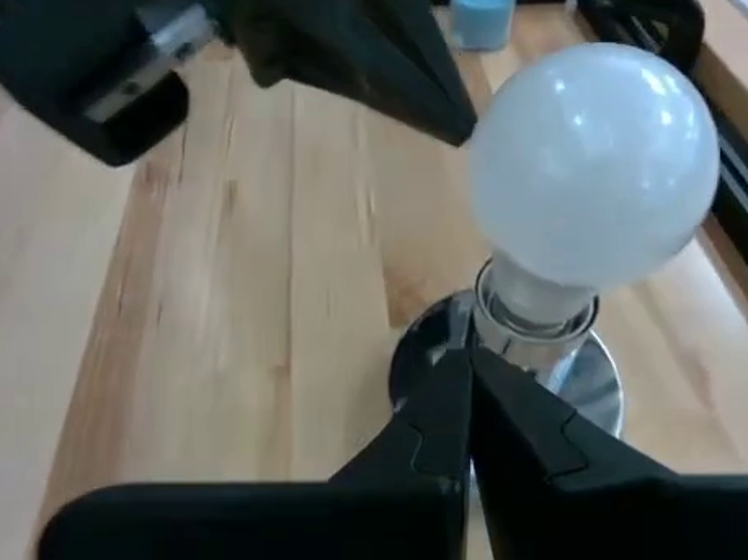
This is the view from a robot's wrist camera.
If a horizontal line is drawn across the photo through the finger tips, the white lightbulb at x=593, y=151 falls above it.
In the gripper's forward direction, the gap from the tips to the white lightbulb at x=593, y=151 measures 13 millimeters.
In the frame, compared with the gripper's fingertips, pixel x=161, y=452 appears lower.
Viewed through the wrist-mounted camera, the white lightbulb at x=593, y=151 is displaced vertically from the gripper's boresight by 43 millimeters up.
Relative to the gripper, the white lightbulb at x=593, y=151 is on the right.
